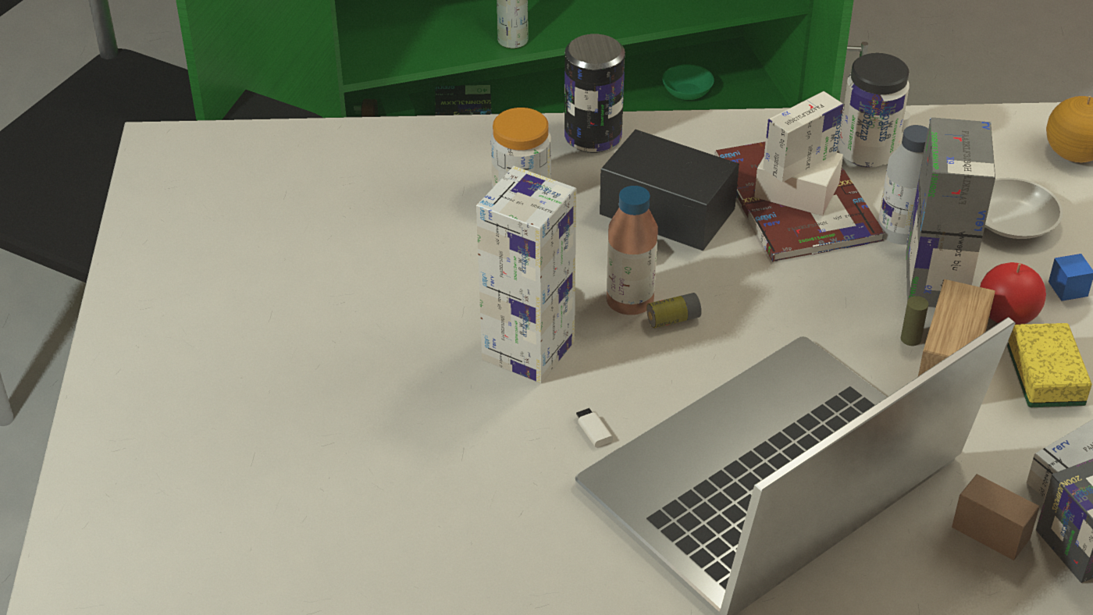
<question>Depth to the block at column 1071, row 277, please. [centimetres] Write numbers in words.</question>
<answer>One hundred seventy-seven centimetres.</answer>
<question>For this image, determine the depth of the cylinder at column 914, row 321. [centimetres] Write numbers in words.</question>
<answer>One hundred seventy-two centimetres.</answer>
<question>How far apart are the bowl at column 1022, row 209 and the spot at pixel column 110, row 190 in real space, point to point? [centimetres] Write numbers in words.</question>
<answer>One hundred centimetres.</answer>
<question>Estimate the distance from the camera to the bowl at column 1022, row 209. [centimetres] Write numbers in words.</question>
<answer>One hundred eighty-nine centimetres.</answer>
<question>Given the jar at column 520, row 143 and the spot at pixel column 910, row 90, return the one farther from the camera.</question>
<answer>The spot at pixel column 910, row 90.</answer>
<question>Is the spot at pixel column 110, row 190 nearer than 400 centimetres to the camera or not? True or false?</question>
<answer>True.</answer>
<question>is the camera less than 80 centimetres away from the spot at pixel column 422, row 310
True or false?</question>
<answer>False.</answer>
<question>camera to the spot at pixel column 521, row 124 distance pls
[centimetres] Write numbers in words.</question>
<answer>One hundred eighty-five centimetres.</answer>
